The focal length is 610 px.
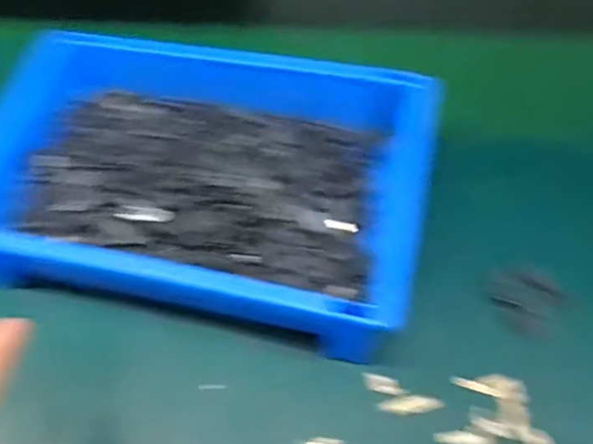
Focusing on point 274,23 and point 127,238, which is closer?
point 127,238

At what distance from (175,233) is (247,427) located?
0.464 ft

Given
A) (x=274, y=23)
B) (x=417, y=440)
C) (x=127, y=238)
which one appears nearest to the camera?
(x=417, y=440)

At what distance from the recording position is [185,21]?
2.997 ft

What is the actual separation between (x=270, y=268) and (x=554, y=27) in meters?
0.52

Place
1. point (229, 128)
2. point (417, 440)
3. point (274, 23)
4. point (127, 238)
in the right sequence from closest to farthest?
point (417, 440) < point (127, 238) < point (229, 128) < point (274, 23)

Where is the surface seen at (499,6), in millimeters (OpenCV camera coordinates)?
(248, -265, 780)

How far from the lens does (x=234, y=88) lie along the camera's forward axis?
507 millimetres

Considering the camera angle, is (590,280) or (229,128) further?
(229,128)

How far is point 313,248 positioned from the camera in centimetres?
42.3

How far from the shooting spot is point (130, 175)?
0.45 m

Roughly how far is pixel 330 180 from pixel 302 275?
3.39 inches

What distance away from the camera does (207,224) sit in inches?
16.80

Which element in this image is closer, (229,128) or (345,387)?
(345,387)

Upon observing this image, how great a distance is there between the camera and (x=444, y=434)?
38.3cm

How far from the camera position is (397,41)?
86.7 cm

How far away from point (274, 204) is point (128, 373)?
0.512 feet

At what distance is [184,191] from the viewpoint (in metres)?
0.44

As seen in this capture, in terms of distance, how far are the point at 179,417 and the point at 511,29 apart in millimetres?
635

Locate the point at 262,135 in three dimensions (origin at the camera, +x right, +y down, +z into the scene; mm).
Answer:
(-27, -67, 475)

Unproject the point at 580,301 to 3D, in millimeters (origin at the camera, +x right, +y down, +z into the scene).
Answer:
(195, 55, 433)

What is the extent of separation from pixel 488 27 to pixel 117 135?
0.53 meters

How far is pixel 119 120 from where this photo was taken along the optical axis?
491 mm
